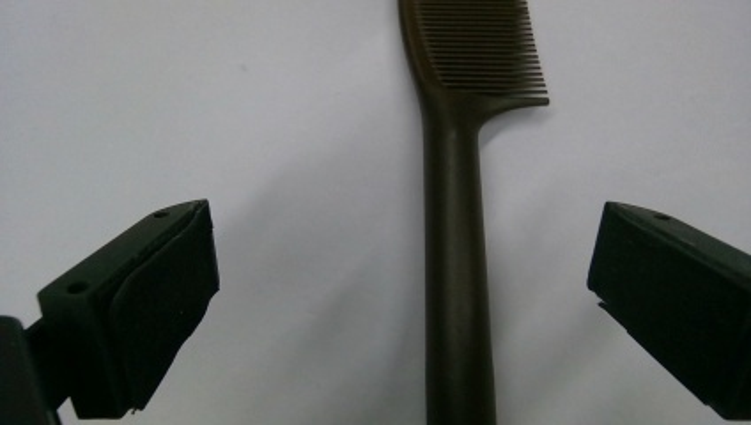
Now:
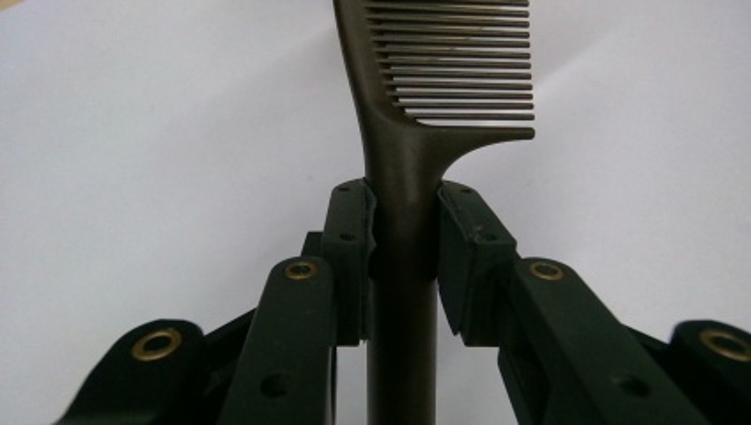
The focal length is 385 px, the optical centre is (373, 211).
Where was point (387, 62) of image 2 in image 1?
moved
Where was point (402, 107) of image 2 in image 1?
moved
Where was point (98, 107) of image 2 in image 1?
out of view
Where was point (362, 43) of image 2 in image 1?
moved
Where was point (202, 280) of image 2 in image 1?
[122, 198]
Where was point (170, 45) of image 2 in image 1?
out of view
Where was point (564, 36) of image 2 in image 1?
out of view
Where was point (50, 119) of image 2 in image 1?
out of view
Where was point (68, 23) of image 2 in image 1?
out of view
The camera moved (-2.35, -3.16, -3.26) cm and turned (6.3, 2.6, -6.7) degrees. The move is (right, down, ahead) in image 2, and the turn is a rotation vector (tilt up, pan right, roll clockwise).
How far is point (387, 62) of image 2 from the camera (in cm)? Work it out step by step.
Same point in image 1: it moved, so can't triangulate
Depth ≈ 10.1 cm
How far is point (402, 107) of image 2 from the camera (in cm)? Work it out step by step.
Same point in image 1: it moved, so can't triangulate
Depth ≈ 10.1 cm
